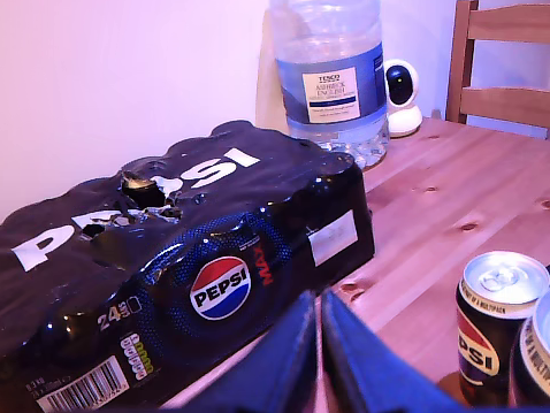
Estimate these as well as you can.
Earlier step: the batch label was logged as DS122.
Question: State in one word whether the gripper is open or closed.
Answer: Closed

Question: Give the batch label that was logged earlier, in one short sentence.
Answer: The batch label was DS122.

Question: How far into the scene is the wrapped multipack near (153,268), counting from the camera? Report lengths in centimetres. Number only.
Answer: 43.4

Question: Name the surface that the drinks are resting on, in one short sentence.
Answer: They are on a wooden table.

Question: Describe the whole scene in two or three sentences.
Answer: A dark plastic-wrapped pack of Pepsi Max with a torn hole in its top lies on the left, with Pepsi cans standing at the right edge. Behind the pack are a large clear Tesco water bottle and a small white device with a round black face. A wooden chair back is visible at the top right, against a pale wall.

